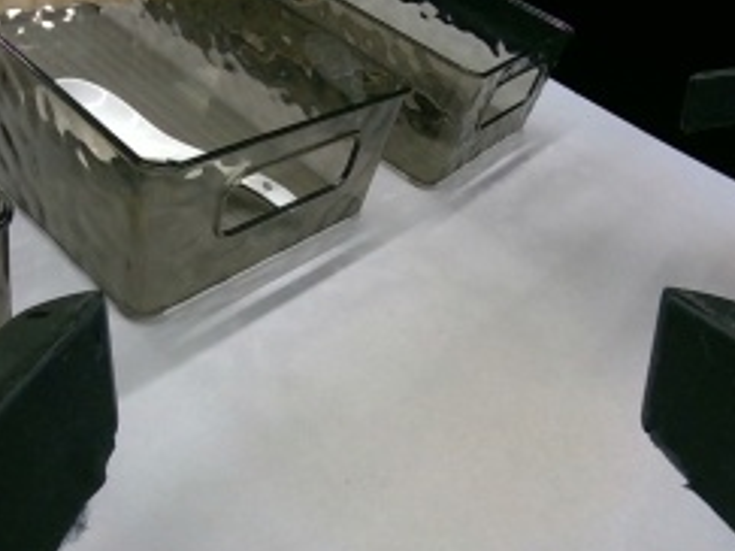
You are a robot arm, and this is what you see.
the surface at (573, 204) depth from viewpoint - 43.9 centimetres
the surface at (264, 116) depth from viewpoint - 37.8 centimetres
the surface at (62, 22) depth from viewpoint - 40.9 centimetres
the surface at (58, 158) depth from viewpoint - 24.0 centimetres
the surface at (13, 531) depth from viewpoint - 6.9 centimetres
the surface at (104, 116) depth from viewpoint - 31.6 centimetres
